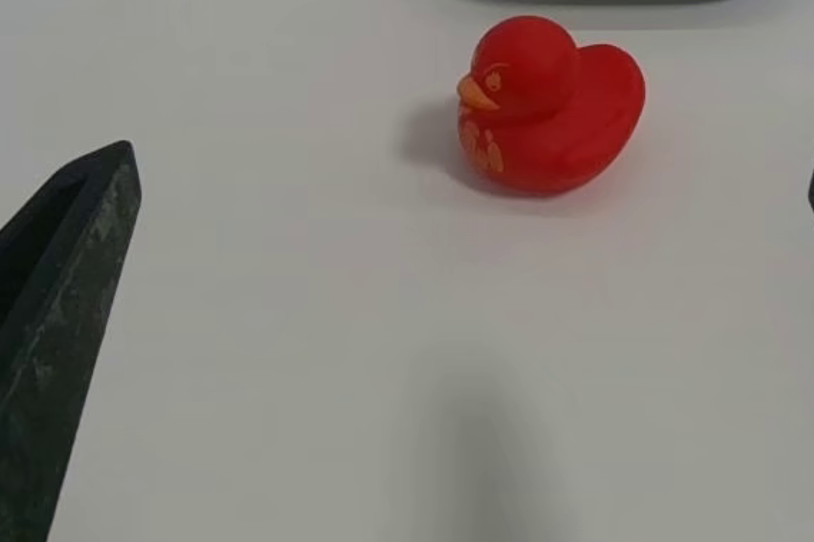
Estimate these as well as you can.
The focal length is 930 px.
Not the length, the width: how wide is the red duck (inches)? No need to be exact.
2
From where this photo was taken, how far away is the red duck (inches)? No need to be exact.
9
